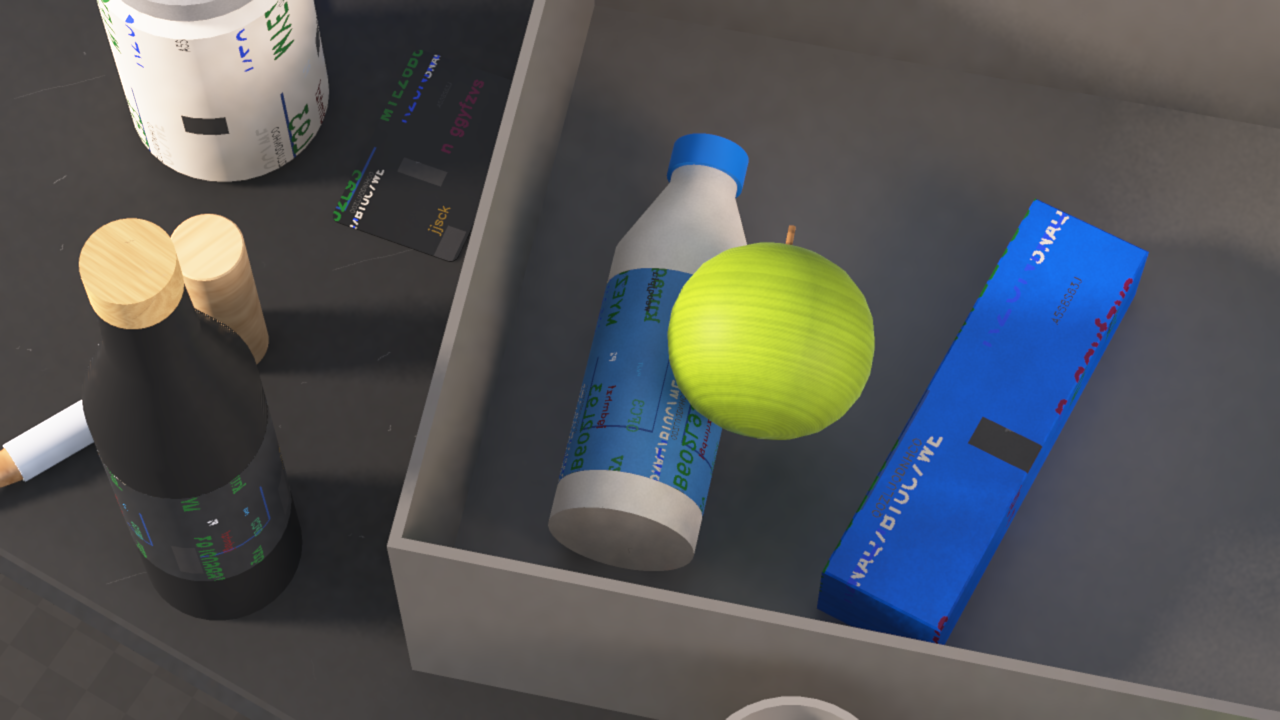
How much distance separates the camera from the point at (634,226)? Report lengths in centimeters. Roughly 114.2 cm from the viewpoint.
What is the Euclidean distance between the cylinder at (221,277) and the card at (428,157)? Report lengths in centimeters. It's about 14.0 cm.
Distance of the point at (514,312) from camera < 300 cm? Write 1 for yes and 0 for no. 1
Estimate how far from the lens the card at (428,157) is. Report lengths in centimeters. That's 120.5 cm.
